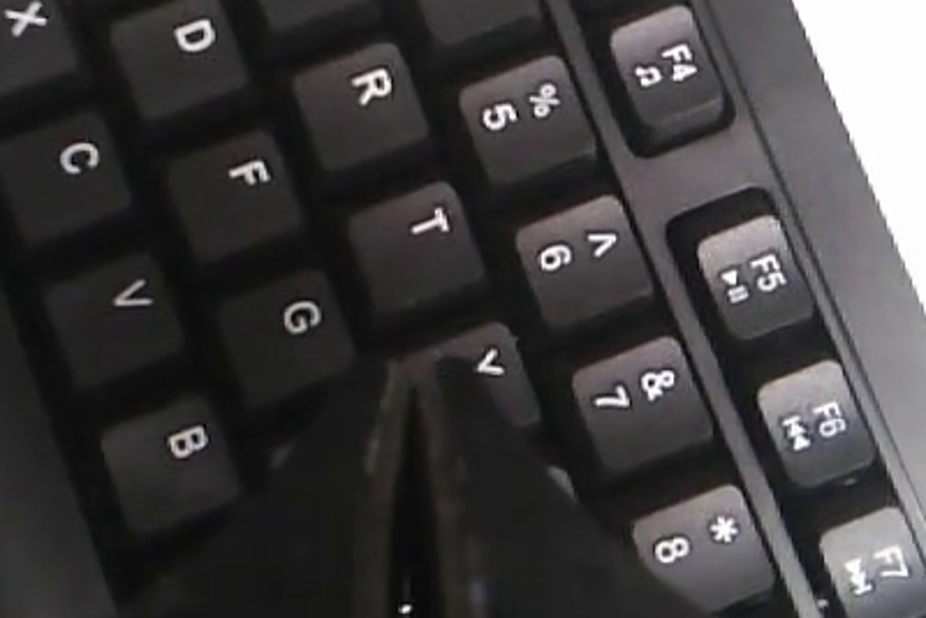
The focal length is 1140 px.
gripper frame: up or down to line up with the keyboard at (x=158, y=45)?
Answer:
up
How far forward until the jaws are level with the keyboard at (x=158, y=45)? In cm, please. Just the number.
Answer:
4.3
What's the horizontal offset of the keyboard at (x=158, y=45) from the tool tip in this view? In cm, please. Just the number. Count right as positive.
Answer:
-3.2
